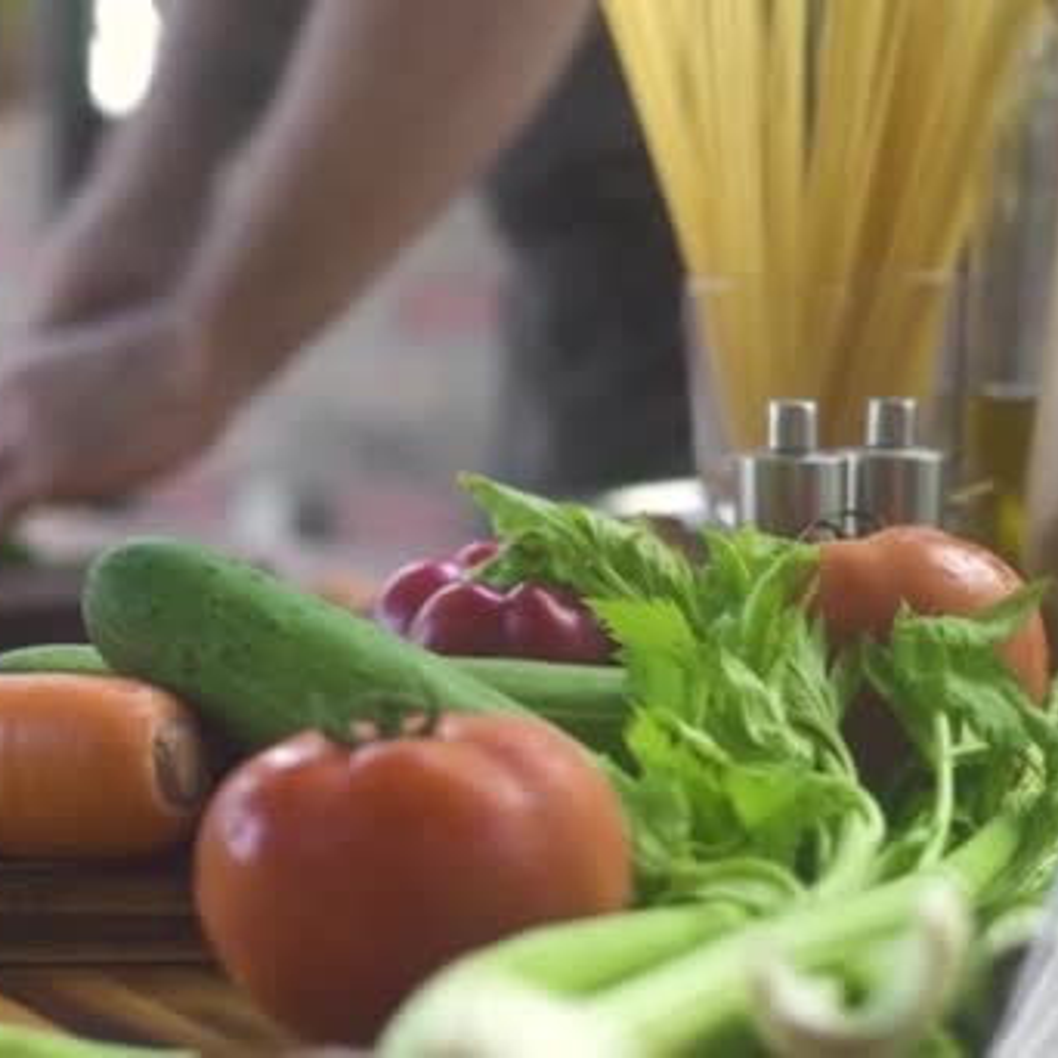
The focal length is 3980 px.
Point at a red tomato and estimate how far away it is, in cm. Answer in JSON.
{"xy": [400, 861], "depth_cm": 85.6}
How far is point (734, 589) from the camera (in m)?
0.998
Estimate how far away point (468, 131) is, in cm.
145.4
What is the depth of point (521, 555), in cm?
105.2
